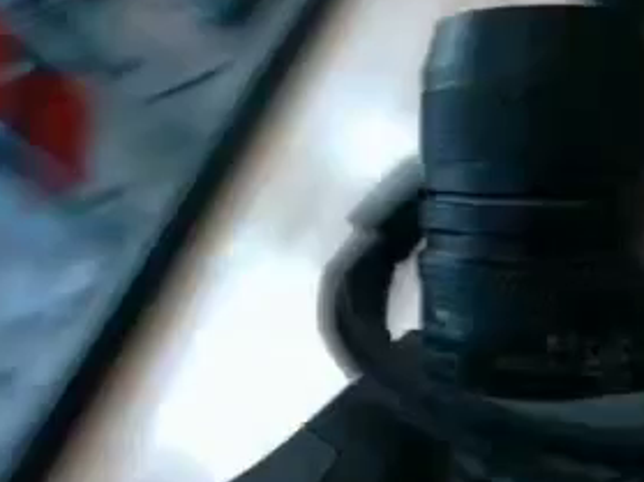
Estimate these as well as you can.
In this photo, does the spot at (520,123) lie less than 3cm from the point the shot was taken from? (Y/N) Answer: N
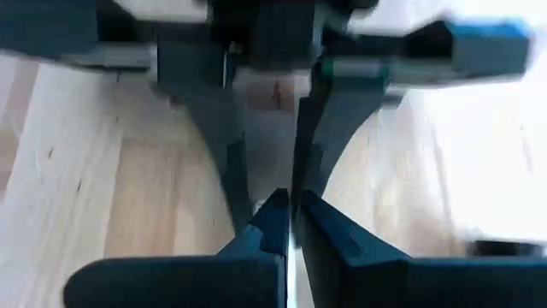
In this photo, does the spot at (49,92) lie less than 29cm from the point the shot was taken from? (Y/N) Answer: Y
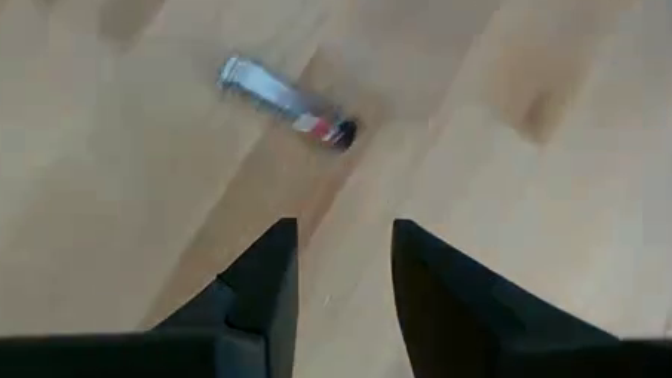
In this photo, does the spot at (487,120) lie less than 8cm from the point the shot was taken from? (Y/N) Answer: N
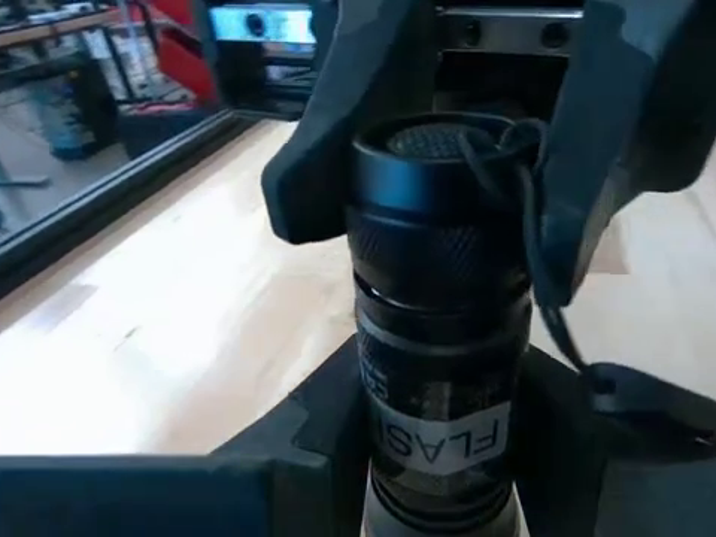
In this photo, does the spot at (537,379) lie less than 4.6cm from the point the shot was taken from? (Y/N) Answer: N
